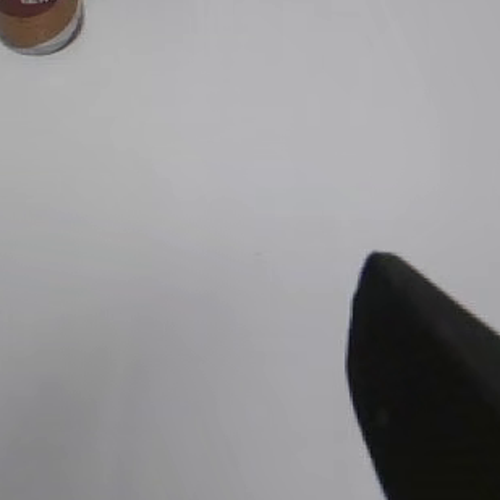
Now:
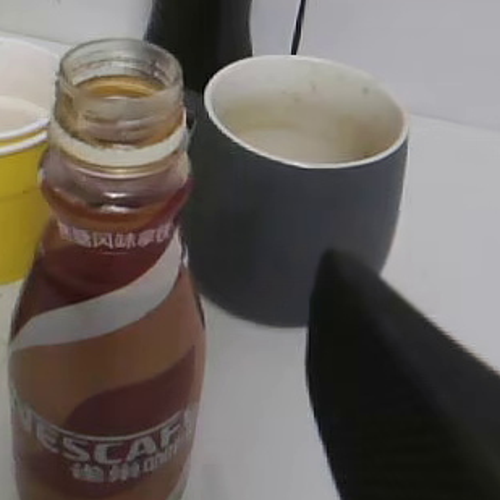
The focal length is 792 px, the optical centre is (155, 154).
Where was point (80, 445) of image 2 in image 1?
out of view
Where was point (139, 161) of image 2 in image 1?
out of view
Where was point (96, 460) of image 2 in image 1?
out of view
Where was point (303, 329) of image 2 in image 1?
out of view
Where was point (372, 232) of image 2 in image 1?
out of view
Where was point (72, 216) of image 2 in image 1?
out of view
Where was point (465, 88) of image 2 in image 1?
out of view
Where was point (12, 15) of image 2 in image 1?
out of view
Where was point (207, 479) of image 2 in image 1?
[97, 21]
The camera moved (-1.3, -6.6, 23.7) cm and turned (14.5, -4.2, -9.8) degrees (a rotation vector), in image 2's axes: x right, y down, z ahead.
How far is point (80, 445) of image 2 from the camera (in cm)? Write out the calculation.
Match in image 1: out of view, so can't triangulate
Depth by eye ≈ 20.8 cm
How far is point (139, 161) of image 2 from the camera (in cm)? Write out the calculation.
Match in image 1: out of view, so can't triangulate
Depth by eye ≈ 17.2 cm
